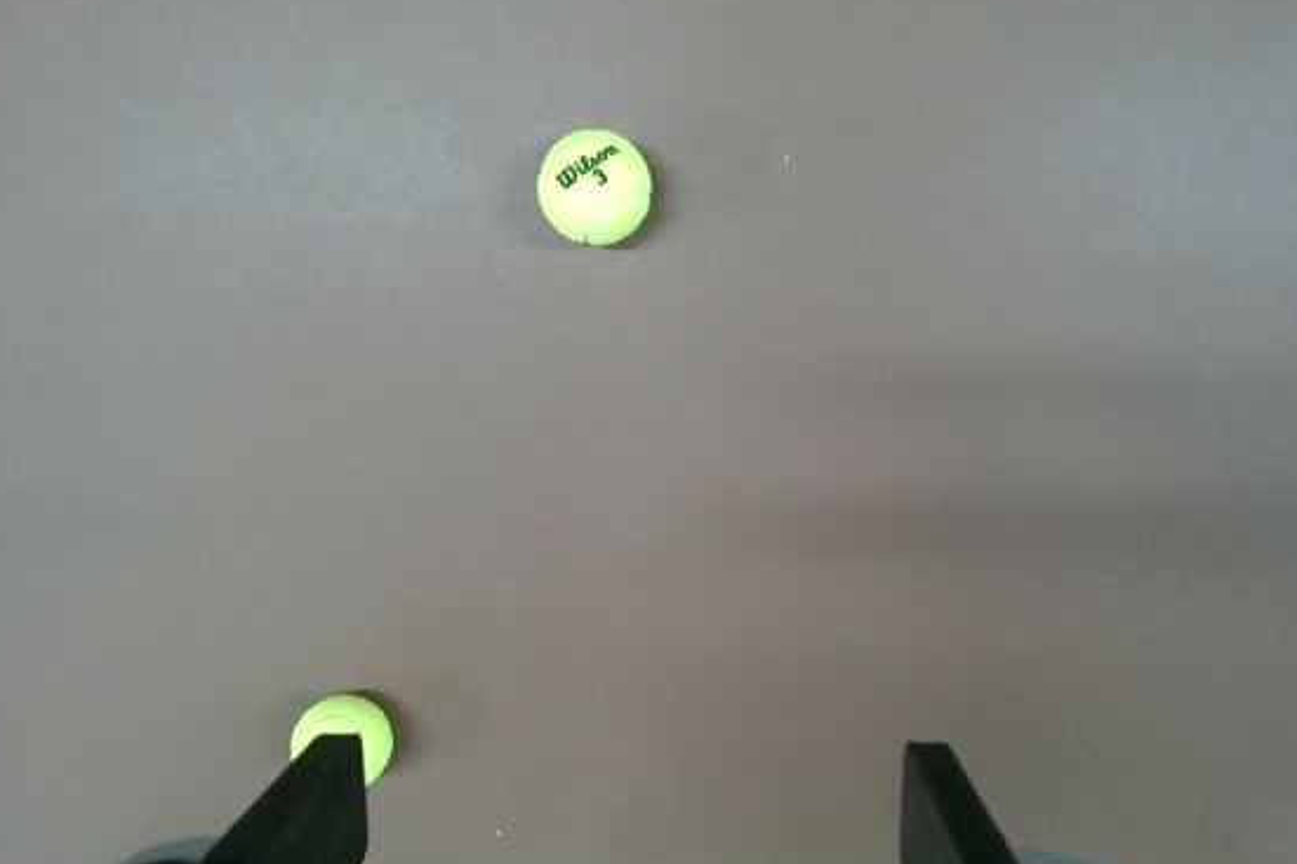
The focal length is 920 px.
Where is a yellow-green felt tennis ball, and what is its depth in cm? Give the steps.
Pixel: (347, 714)
Endpoints: (300, 718), (391, 750)
Size in the image = sqrt((391 - 300)^2 + (750 - 718)^2) = 96 px
Physical size: about 6.6 cm
Distance = focal length * physical size / size in the image = 920 * 6.6 / 96 = 63.2 cm
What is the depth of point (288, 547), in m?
0.644
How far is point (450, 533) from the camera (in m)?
0.641
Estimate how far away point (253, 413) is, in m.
0.624
